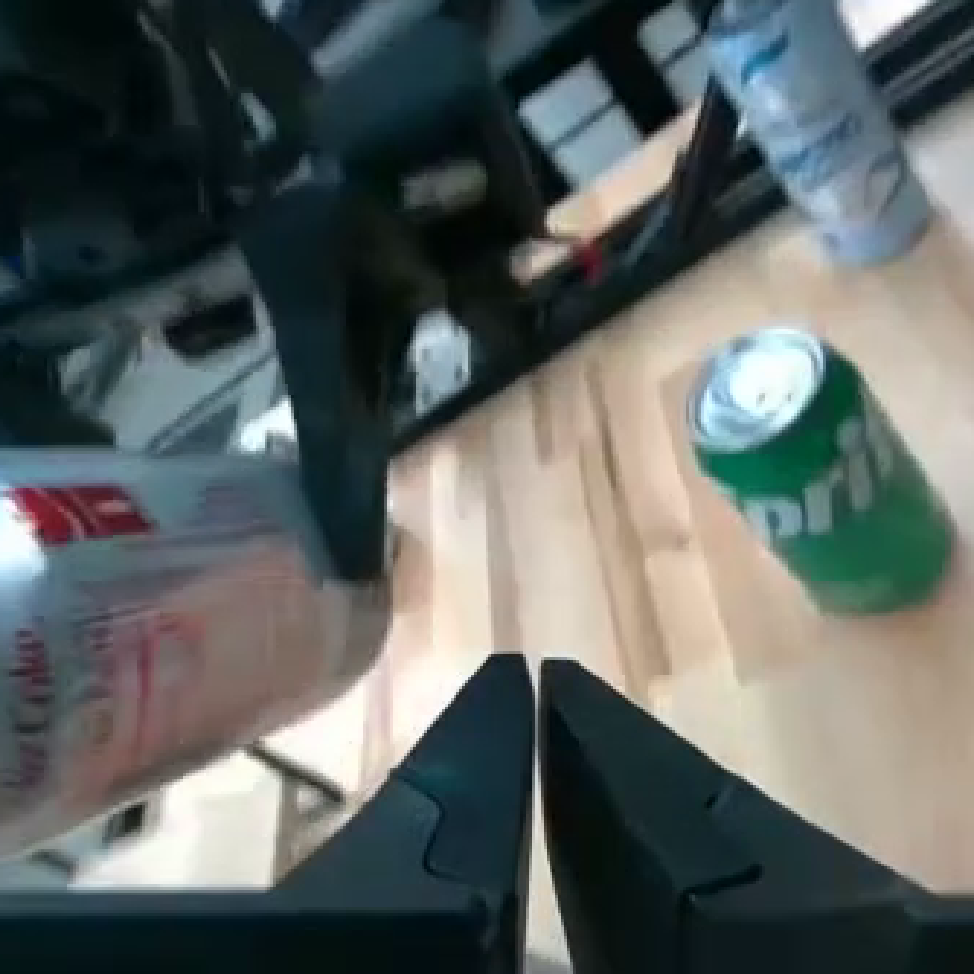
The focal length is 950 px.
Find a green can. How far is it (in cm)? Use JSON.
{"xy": [803, 455], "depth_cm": 32.5}
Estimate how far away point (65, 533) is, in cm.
14.1
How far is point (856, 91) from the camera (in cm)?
43.9
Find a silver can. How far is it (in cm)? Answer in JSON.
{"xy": [15, 626], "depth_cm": 13.0}
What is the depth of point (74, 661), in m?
0.138
